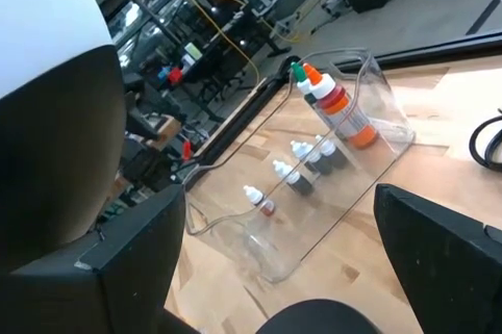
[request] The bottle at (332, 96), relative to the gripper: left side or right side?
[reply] right
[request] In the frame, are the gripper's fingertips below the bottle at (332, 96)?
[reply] yes
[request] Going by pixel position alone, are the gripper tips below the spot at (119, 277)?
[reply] no
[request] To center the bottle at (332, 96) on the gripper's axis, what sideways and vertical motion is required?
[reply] right: 7.3 cm, down: 2.6 cm
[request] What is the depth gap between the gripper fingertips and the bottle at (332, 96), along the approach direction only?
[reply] approx. 27.3 cm
